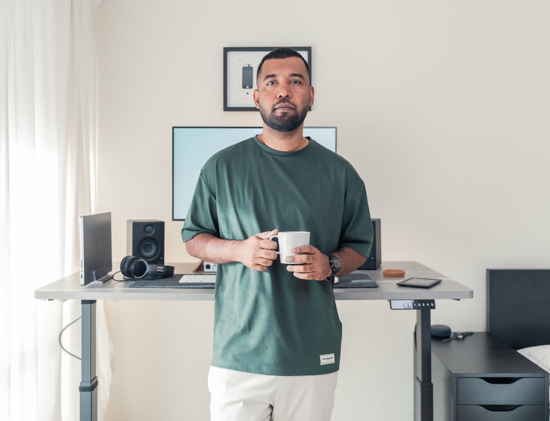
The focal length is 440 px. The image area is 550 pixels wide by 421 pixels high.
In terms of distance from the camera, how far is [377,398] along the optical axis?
240cm

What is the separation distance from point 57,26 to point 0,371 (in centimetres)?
149

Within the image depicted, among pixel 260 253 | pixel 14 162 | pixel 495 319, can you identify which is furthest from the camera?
pixel 495 319

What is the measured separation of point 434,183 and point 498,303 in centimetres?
72

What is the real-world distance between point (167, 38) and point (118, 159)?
2.33ft

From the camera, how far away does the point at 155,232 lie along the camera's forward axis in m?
2.10

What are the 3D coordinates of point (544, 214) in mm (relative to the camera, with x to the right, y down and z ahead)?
(1459, 20, 2389)

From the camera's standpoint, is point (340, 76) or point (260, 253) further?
point (340, 76)

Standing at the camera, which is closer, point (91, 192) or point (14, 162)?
point (14, 162)

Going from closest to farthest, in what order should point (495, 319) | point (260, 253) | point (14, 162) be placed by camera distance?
1. point (260, 253)
2. point (14, 162)
3. point (495, 319)

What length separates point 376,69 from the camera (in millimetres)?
2379

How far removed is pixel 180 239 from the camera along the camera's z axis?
2.41 metres

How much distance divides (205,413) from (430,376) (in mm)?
1277

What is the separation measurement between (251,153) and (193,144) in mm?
887

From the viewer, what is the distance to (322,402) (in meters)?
1.25

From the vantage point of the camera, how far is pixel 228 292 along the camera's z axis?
1277mm

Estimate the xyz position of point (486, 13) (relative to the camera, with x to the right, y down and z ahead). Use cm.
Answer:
(113, -105, 236)

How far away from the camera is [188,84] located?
240 cm

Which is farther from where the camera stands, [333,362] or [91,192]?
[91,192]

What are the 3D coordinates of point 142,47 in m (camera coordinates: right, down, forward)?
(-0.72, -0.88, 2.39)

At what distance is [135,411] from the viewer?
95.9 inches

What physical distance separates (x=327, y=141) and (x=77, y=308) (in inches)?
57.0

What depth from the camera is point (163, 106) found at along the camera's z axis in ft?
7.90
